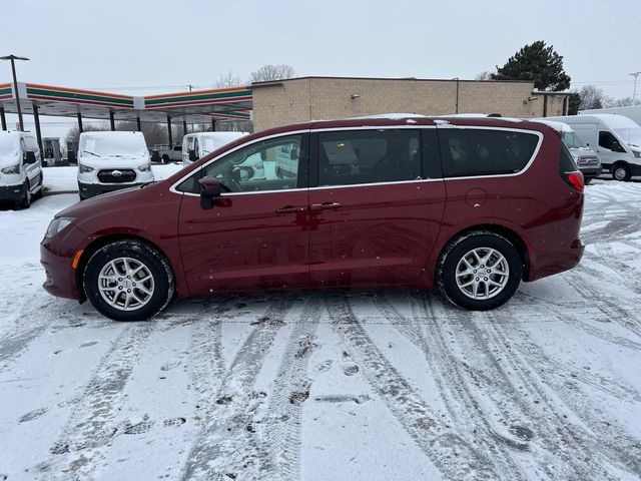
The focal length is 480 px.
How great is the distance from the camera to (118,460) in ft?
8.43

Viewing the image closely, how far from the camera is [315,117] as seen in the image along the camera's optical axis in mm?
27344

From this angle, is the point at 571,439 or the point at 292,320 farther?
the point at 292,320

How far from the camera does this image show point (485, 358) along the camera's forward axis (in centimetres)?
365

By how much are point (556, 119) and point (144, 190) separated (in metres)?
20.2

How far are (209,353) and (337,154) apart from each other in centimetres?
207

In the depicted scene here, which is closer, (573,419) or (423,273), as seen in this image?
(573,419)

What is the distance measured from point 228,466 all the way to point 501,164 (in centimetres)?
351

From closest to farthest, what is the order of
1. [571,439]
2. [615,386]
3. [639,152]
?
[571,439] < [615,386] < [639,152]

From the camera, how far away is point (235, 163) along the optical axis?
443 centimetres

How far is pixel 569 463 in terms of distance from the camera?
249 centimetres

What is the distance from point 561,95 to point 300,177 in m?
32.5

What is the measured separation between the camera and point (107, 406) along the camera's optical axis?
10.1 feet

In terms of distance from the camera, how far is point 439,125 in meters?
4.52

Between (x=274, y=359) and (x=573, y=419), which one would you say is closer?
(x=573, y=419)

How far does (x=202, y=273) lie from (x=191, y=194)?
0.72 meters

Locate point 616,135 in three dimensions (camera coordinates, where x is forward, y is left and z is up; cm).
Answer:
(1806, -1115, 394)

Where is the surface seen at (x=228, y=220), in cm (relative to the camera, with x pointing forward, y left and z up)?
(428, 82, 17)

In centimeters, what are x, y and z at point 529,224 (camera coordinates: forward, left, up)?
(446, -194, 14)

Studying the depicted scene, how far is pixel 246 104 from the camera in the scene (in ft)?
122

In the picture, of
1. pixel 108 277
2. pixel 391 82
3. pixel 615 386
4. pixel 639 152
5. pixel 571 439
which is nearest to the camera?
pixel 571 439

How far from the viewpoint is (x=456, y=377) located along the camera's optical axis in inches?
132

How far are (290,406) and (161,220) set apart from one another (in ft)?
7.02
